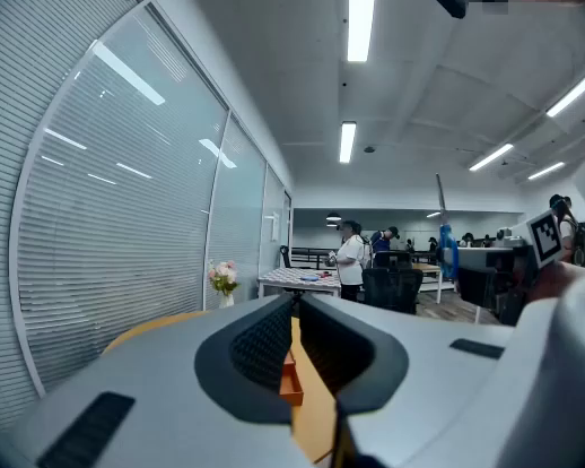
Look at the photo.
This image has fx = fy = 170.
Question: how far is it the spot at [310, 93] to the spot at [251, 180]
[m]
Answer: roughly 1.849 metres

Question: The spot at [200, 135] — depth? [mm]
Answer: 995 millimetres, roughly.

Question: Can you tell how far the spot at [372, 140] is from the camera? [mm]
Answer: Its depth is about 3554 millimetres.

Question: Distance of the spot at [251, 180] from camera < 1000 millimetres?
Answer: no

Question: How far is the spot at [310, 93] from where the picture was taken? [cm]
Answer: It's about 221.3 centimetres away.

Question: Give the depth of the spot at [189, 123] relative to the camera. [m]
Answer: The camera is 0.869 metres from the spot at [189, 123].

